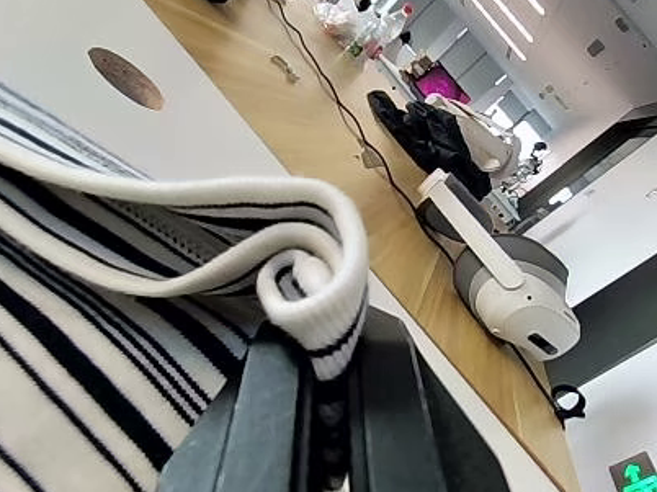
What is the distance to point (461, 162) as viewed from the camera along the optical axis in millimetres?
1189

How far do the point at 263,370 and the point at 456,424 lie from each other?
27mm

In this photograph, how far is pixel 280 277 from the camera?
0.077 m

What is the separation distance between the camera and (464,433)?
6.3cm

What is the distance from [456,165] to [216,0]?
71.0 centimetres

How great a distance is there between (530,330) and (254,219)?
510mm

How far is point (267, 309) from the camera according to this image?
2.87 inches

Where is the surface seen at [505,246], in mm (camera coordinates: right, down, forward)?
(202, 1, 563)

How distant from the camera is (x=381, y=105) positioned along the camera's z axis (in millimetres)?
1133

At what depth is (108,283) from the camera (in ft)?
0.333

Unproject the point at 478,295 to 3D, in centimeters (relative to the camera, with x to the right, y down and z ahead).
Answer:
(16.9, 5.6, 55.2)

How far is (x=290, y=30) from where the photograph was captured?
90.4cm

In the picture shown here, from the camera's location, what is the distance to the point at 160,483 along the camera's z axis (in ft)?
0.192

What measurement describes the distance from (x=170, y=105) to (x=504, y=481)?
0.343 metres

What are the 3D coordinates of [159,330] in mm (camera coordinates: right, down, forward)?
(-39, 20, 113)

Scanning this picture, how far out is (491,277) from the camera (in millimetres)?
547
